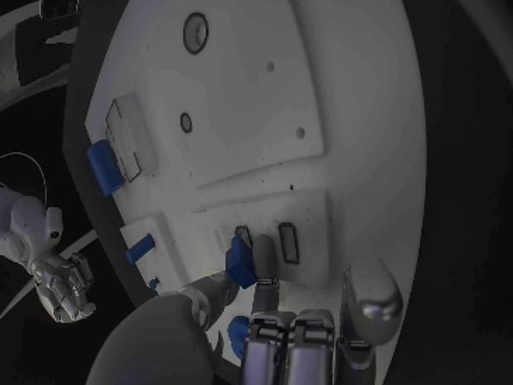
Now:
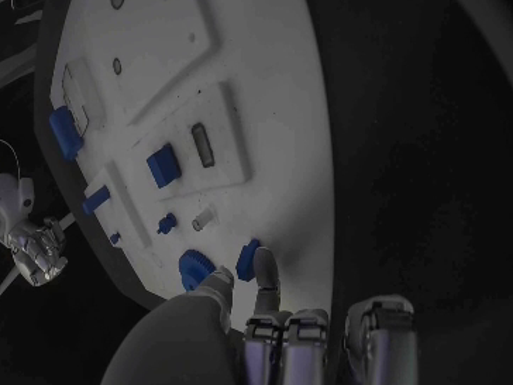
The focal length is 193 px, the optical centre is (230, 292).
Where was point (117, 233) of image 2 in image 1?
[156, 278]
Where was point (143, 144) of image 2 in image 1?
[209, 215]
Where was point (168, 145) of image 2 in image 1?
[245, 230]
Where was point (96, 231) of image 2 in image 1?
[126, 264]
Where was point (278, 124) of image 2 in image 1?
[371, 246]
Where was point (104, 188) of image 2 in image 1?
[149, 237]
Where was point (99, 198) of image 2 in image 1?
[142, 247]
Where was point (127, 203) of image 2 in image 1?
[175, 258]
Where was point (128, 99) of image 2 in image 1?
[198, 164]
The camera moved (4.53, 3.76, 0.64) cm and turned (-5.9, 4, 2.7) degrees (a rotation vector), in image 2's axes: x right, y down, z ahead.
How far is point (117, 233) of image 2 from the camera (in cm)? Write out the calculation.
Same point in image 1: (156, 278)
Lens distortion: too large to triangulate
Depth by eye: about 27.6 cm
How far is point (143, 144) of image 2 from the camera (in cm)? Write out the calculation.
Same point in image 1: (209, 215)
Lens distortion: too large to triangulate
Depth by eye: about 13.6 cm
